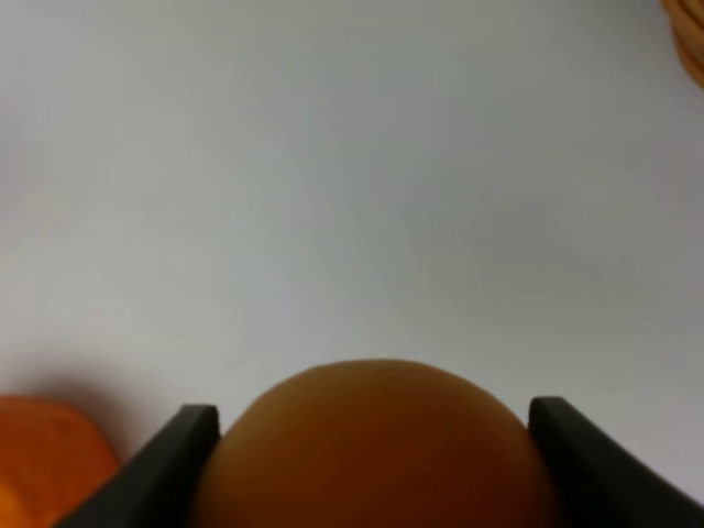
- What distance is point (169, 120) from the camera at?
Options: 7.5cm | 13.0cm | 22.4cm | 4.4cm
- 22.4cm
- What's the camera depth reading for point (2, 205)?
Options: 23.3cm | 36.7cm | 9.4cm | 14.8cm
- 23.3cm
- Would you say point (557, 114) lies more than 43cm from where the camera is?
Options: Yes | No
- No
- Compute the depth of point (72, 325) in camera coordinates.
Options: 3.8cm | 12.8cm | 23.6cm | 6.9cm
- 23.6cm
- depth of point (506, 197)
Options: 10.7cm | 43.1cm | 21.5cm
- 21.5cm
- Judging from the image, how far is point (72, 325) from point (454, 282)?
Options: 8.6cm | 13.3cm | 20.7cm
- 13.3cm
